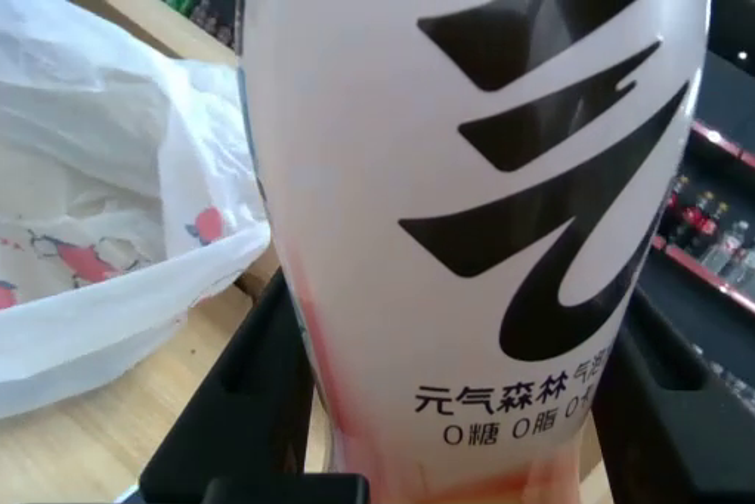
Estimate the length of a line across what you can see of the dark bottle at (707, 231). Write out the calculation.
Real size ≈ 20.5 cm
Edges: (695, 254), (724, 203)
Size in the image = √((724 - 695)² + (254 - 203)²) = 59 px
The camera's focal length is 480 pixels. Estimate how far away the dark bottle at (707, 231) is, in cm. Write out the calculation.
Depth = focal length · real size / size in the image = 480 · 20.5 / 59 = 166.8 cm
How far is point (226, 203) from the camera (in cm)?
29.5
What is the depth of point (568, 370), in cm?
7.5
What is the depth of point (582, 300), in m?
0.068
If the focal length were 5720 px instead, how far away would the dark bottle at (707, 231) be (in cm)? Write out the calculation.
Depth = focal length · real size / size in the image = 5720 · 20.5 / 59 = 1987.5 cm
